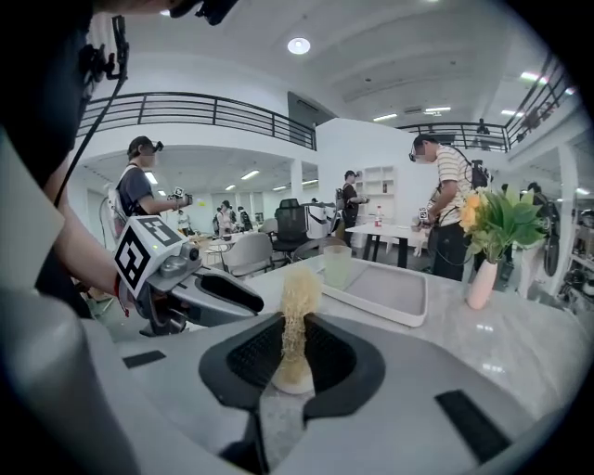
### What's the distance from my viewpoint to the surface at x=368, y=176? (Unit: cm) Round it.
285 cm

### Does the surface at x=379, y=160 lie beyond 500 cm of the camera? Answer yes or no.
No

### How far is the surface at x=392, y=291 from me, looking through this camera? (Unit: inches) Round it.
13 in

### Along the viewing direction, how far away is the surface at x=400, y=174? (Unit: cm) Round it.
237 cm

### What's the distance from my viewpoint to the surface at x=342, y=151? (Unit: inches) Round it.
124 in

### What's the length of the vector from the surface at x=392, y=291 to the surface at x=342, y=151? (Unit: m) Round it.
3.83 m

